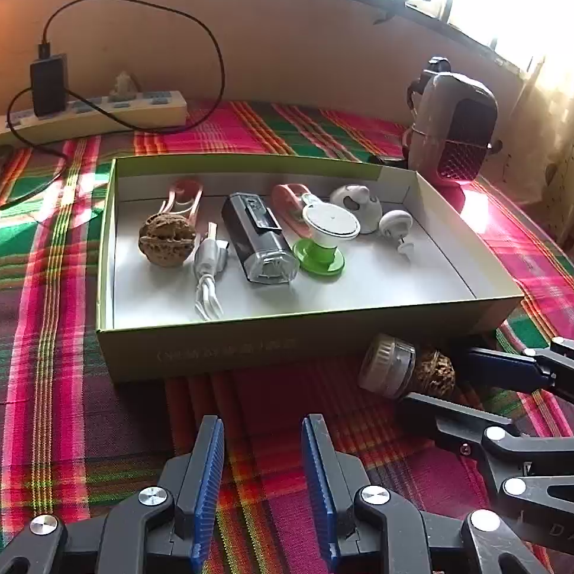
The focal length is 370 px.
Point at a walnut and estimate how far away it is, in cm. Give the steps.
Pixel: (167, 239)
Opposite edges: (138, 240), (194, 240)
Span in pixels = 194 - 138 = 56 px
True span ≈ 2.9 cm
Distance = focal length * true span / span in pixels = 370 * 2.9 / 56 = 19.2 cm
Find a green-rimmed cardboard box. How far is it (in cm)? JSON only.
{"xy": [453, 290], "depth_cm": 23.0}
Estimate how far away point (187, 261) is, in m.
0.199
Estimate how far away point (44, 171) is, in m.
0.256
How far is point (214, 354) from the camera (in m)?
0.147
